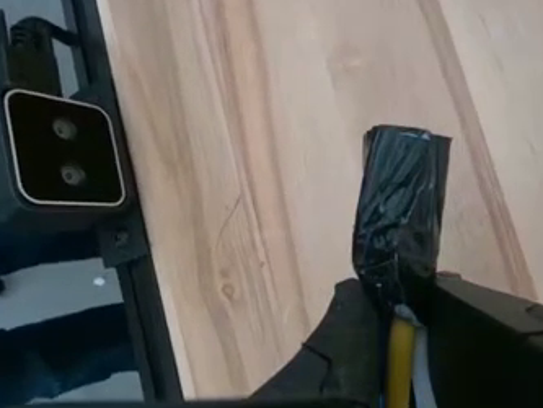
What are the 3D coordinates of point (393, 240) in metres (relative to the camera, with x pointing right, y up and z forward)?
(0.022, -0.007, 0.093)

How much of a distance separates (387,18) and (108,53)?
0.422 ft

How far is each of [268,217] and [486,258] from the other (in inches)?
3.15

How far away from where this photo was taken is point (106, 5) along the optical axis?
246 millimetres

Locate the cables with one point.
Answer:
(405, 227)

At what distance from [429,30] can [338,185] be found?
61 mm

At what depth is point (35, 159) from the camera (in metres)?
0.196

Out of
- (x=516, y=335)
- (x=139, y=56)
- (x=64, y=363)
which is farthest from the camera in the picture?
(x=64, y=363)

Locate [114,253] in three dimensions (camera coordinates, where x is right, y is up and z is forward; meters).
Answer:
(-0.064, -0.021, 0.232)

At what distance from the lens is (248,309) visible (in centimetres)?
20.1

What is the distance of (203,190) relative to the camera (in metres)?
0.214

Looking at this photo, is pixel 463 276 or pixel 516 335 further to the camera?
pixel 463 276

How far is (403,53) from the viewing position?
0.573 ft

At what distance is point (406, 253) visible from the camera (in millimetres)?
92

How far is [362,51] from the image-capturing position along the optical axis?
0.598 feet

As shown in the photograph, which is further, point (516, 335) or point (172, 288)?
point (172, 288)

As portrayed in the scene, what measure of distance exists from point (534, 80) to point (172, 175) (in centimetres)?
14.1

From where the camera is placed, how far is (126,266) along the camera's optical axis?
23.2cm
